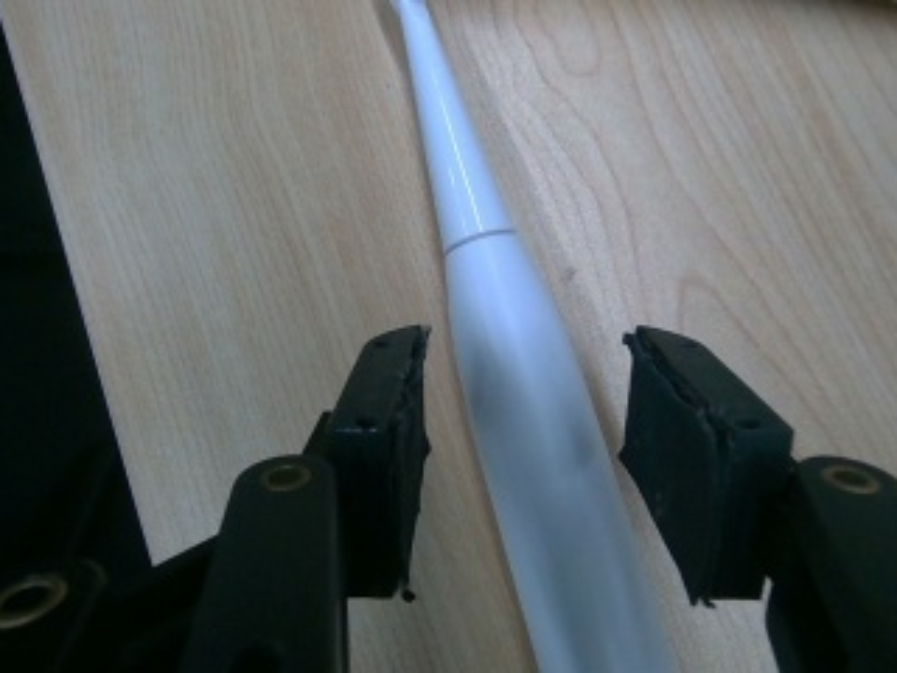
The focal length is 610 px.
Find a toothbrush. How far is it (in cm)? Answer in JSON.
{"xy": [587, 595], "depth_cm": 9.4}
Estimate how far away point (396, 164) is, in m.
0.142
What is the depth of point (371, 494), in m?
0.072
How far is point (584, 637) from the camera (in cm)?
9.3
